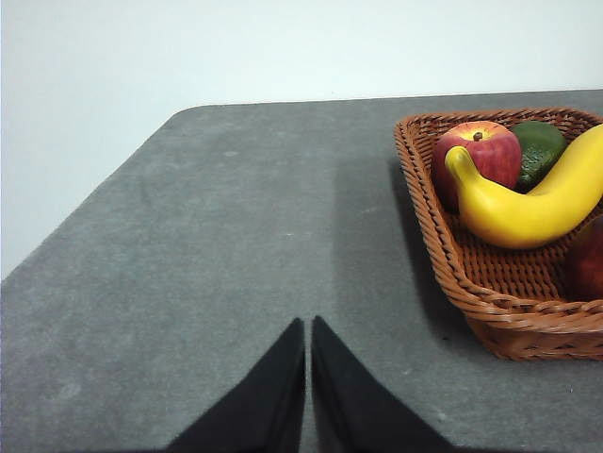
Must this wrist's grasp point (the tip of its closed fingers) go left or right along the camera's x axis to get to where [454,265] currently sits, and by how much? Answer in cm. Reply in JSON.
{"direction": "right", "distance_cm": 7.7}

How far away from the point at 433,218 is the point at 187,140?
0.43 metres

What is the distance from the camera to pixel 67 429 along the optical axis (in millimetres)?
226

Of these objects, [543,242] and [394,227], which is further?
[394,227]

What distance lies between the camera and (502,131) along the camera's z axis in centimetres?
34.3

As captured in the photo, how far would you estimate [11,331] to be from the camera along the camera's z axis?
29.0 centimetres

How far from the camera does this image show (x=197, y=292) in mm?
315

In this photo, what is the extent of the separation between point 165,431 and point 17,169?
76.2cm

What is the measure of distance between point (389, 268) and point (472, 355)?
9.2cm

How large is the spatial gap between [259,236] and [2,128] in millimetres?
648

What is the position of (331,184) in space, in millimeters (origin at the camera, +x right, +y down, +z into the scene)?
(24, -45, 450)

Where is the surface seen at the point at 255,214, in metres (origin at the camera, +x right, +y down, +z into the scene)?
(-0.050, -0.012, 0.406)

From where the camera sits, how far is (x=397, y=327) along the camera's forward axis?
27.5 cm

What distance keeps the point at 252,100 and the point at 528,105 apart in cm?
42.8

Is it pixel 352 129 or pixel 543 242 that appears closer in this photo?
pixel 543 242

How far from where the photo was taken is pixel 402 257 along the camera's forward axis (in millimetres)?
337

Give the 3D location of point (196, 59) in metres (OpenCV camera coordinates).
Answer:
(-0.181, -0.270, 0.695)

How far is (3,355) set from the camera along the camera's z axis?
27.2 centimetres

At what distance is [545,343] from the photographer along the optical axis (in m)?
0.23

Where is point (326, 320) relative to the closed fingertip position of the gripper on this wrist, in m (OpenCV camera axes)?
(0.011, 0.032, 0.160)

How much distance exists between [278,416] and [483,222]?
24.3 cm

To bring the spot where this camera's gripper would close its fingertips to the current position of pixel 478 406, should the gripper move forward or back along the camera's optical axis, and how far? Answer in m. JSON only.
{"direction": "forward", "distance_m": 0.103}

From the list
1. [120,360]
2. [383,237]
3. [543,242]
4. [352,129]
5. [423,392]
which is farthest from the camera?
[352,129]

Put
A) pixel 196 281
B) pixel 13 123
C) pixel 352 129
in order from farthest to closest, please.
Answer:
pixel 13 123, pixel 352 129, pixel 196 281

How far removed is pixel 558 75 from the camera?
67.8 cm

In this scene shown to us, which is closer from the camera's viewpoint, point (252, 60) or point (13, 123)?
point (252, 60)

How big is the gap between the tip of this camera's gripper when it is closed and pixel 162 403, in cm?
15.5
